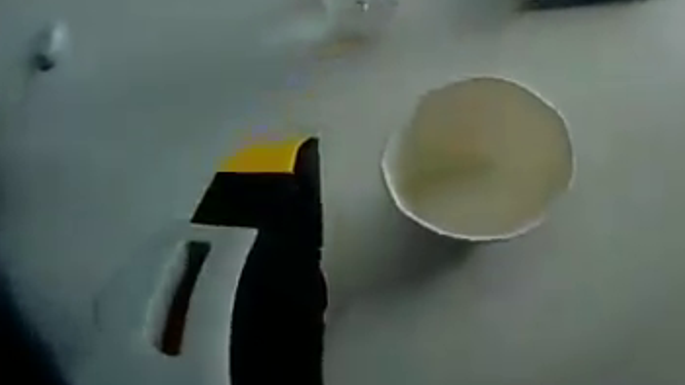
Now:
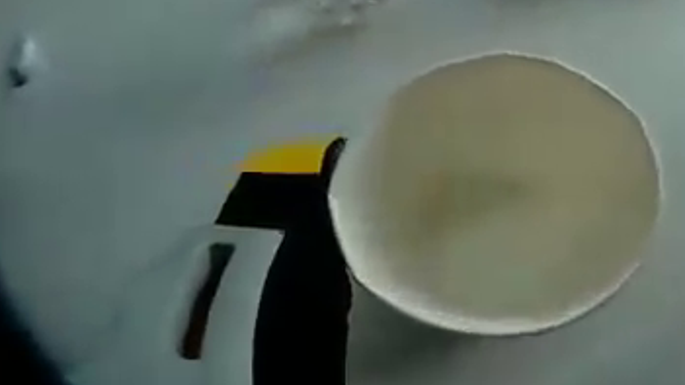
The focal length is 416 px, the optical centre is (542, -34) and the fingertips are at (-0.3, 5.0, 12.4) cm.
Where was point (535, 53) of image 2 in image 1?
[505, 76]
